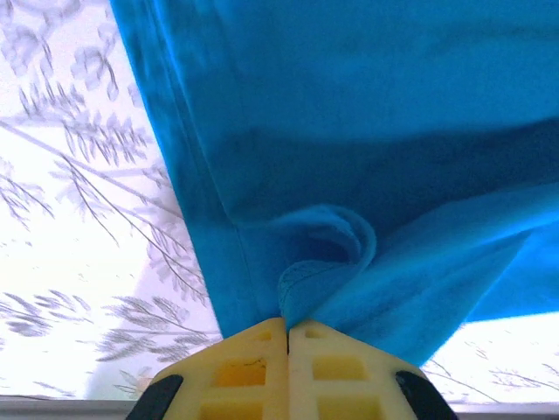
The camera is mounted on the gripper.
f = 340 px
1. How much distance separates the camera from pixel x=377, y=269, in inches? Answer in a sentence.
From where the picture was taken, pixel x=377, y=269 is about 5.3 inches away.
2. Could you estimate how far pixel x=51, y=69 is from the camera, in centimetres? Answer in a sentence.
The camera sees pixel x=51, y=69 at a depth of 12.3 centimetres.
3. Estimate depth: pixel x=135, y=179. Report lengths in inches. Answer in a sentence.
Pixel x=135, y=179 appears at a camera distance of 5.4 inches.
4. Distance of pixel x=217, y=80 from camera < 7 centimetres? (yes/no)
no
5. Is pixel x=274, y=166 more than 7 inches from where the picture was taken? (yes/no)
no
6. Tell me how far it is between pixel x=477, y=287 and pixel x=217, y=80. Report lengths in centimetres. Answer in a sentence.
Measured in 3D, the distance from pixel x=477, y=287 to pixel x=217, y=80 is 14.3 centimetres.
